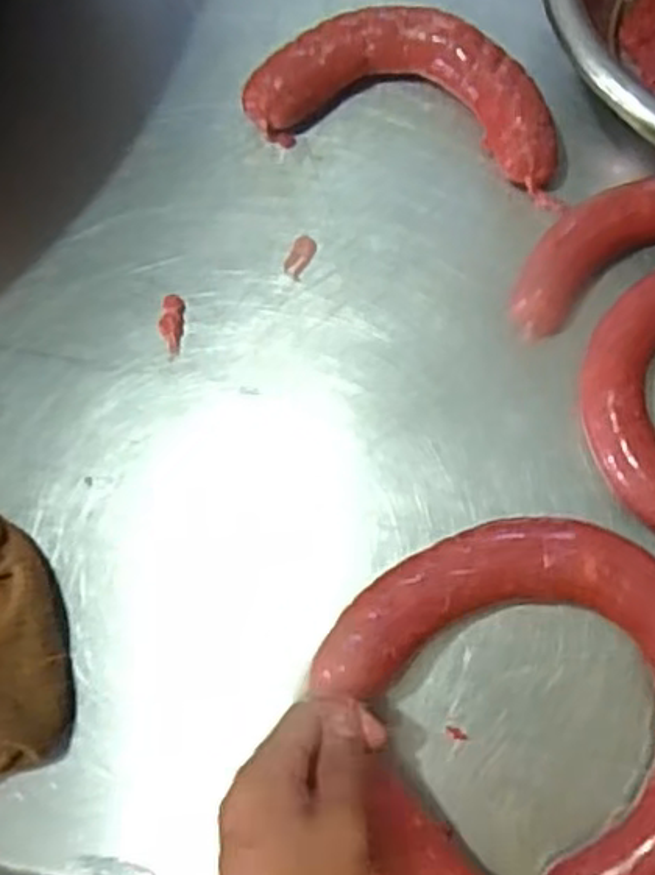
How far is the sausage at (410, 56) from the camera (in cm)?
61.8
